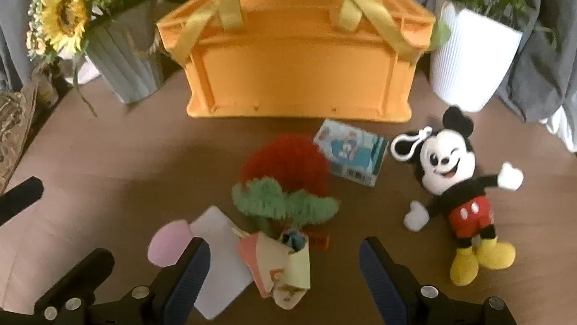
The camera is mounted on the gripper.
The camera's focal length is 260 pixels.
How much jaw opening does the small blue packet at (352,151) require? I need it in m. ~0.071 meters
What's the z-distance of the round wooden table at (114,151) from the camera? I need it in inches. ~12.2 inches
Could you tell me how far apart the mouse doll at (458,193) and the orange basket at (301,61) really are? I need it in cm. ~20.1 centimeters
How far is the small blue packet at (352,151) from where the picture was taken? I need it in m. ~0.236 meters
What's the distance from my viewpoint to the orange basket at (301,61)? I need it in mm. ~250 millimeters
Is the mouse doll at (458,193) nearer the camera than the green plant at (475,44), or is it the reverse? The mouse doll
